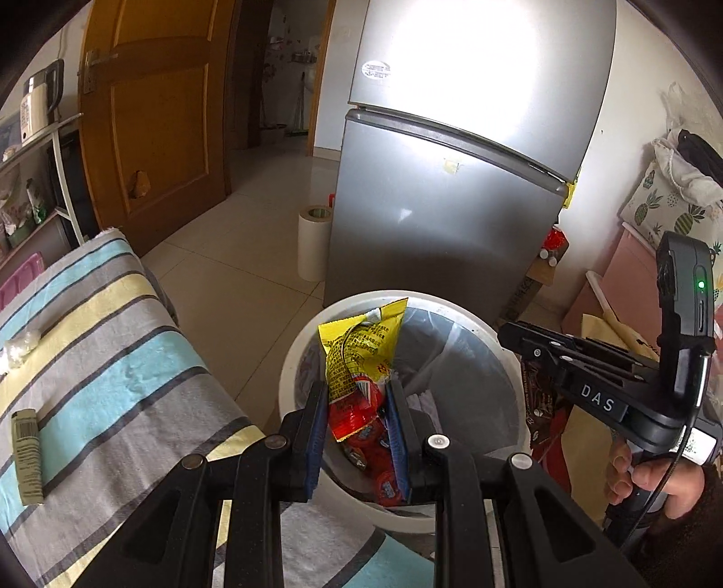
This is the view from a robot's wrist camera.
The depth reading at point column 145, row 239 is 92.5 centimeters.
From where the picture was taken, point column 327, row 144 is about 204.6 centimeters away.
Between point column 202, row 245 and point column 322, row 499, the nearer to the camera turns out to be point column 322, row 499.
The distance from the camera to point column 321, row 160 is 207.7 centimeters.
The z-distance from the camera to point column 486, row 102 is 34.7 centimeters.
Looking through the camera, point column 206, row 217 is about 121.6 centimeters away.
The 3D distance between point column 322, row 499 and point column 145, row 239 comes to 129.9 centimeters.
